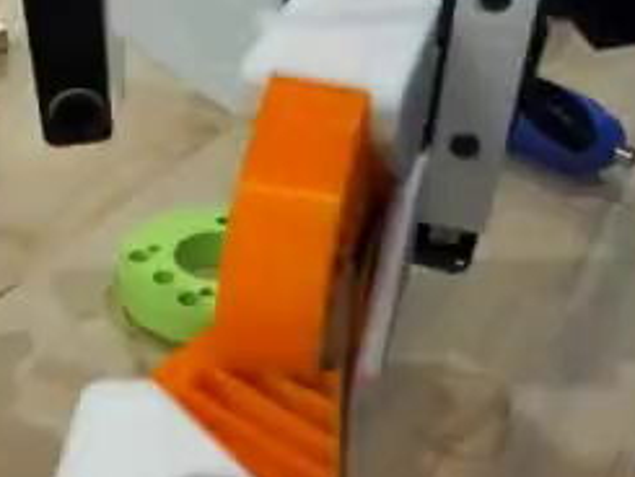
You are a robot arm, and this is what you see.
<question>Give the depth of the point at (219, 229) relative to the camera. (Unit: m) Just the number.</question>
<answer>0.458</answer>
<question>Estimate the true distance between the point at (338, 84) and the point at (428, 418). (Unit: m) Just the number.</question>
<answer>0.239</answer>
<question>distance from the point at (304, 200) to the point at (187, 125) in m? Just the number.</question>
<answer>0.437</answer>
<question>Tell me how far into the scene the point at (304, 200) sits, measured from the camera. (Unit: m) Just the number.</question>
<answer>0.157</answer>
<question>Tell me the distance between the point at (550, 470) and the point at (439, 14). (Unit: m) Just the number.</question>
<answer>0.225</answer>
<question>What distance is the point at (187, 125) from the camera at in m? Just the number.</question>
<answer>0.583</answer>
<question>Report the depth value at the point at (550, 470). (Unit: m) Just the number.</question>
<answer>0.374</answer>
